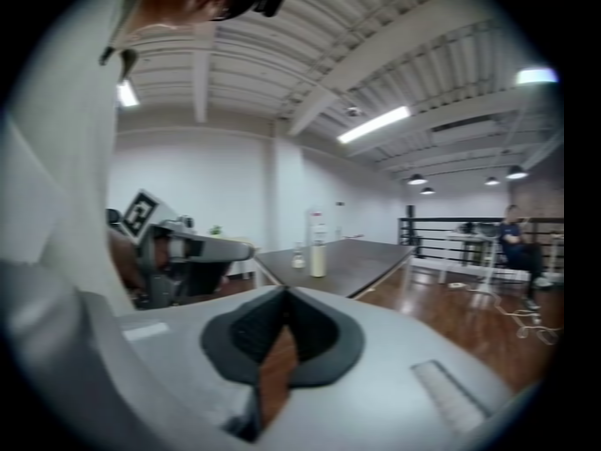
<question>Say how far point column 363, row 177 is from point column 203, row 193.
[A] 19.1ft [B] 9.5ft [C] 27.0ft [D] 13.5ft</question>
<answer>D</answer>
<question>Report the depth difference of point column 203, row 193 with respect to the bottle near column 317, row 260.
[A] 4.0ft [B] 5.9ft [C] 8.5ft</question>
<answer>A</answer>
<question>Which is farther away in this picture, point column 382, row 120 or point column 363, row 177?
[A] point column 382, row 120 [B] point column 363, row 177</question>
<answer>B</answer>
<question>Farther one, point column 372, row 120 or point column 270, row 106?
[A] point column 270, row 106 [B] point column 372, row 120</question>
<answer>A</answer>
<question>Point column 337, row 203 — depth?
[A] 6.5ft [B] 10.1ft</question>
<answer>B</answer>
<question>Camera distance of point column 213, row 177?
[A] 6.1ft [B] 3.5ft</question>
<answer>A</answer>
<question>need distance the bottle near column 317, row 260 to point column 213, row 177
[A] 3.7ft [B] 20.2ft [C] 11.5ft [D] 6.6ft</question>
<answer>D</answer>
